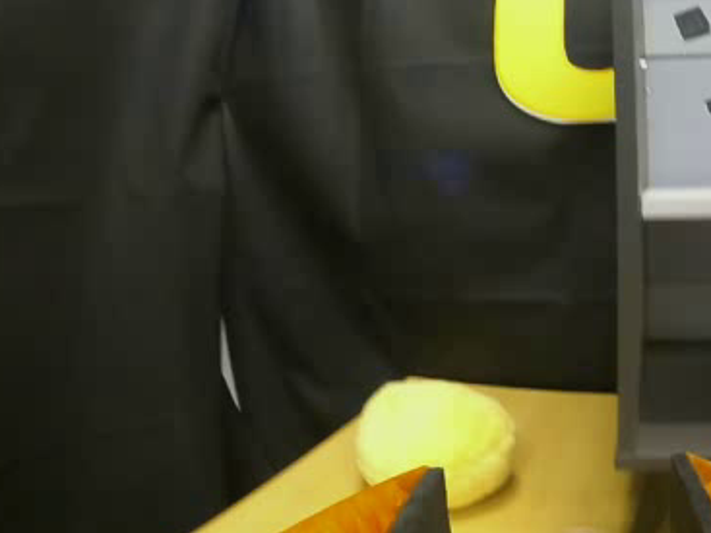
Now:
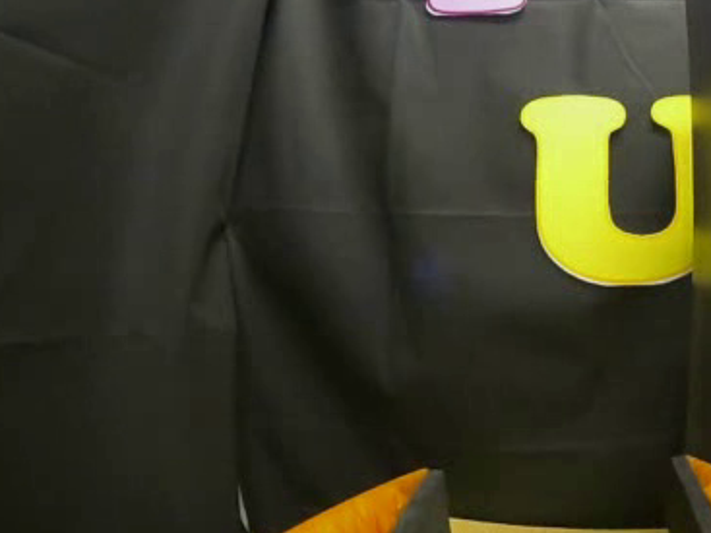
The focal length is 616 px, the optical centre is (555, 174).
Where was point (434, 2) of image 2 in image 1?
out of view
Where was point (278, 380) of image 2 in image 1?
[266, 240]
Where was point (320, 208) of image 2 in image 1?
[303, 74]
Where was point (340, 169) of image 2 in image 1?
[320, 37]
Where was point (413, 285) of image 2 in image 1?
[384, 137]
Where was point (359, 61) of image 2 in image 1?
out of view
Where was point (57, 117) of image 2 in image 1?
[61, 9]
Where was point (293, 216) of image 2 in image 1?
[279, 83]
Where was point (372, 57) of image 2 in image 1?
out of view
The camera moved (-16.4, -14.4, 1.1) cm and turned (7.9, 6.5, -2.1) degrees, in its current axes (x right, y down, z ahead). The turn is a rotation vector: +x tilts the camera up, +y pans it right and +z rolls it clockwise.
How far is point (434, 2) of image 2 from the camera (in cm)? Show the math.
Match in image 1: out of view, so can't triangulate
Depth ≈ 105.7 cm
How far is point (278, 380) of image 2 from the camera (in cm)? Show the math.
Match in image 1: (266, 240)
Lens distortion: too large to triangulate
Depth ≈ 89.1 cm
